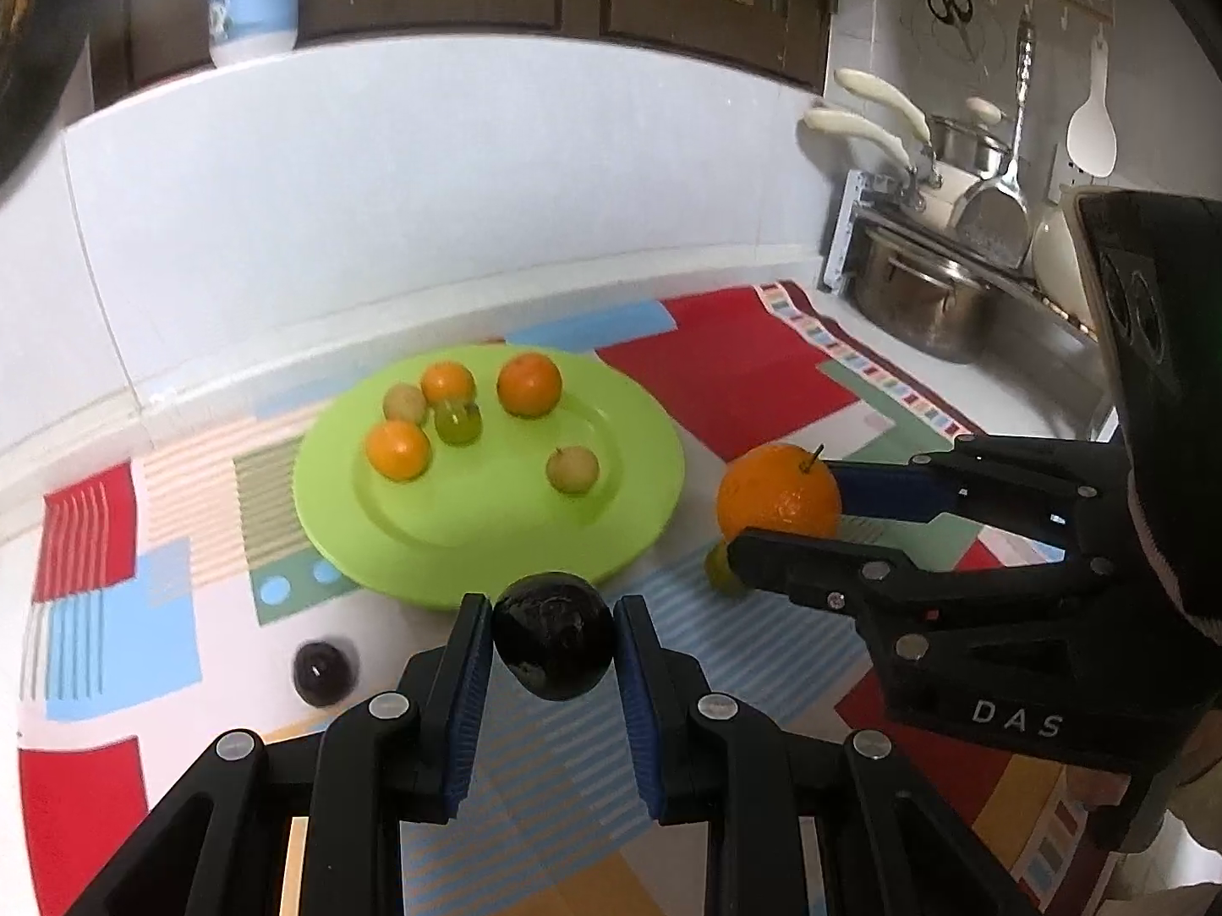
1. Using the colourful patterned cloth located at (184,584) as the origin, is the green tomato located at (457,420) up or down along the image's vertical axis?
up
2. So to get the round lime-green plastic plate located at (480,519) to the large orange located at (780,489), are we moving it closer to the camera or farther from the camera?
closer
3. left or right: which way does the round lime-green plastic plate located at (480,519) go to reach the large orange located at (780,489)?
right
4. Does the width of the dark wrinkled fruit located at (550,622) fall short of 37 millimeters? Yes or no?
Yes.
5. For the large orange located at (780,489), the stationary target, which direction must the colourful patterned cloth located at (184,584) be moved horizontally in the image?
right
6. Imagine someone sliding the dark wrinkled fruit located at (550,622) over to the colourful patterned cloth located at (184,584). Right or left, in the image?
left
